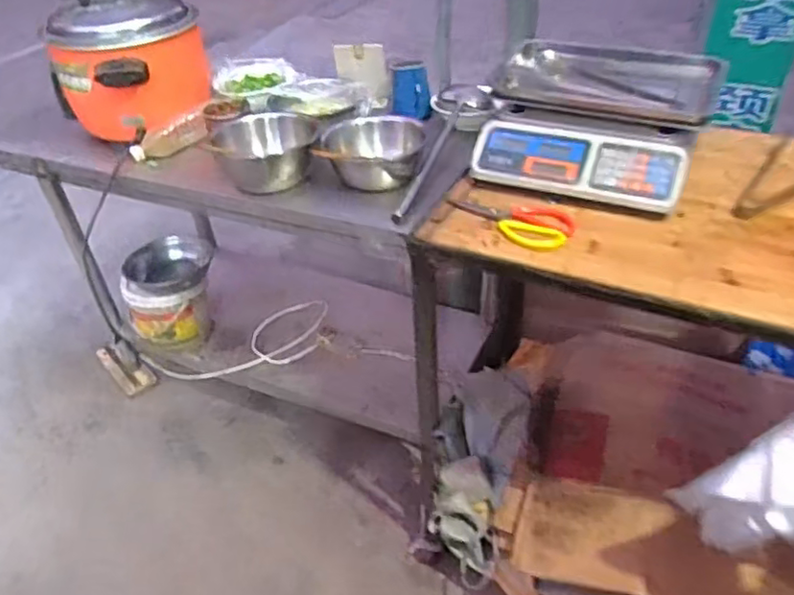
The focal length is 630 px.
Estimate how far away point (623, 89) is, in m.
1.010
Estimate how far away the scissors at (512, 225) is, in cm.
92.4
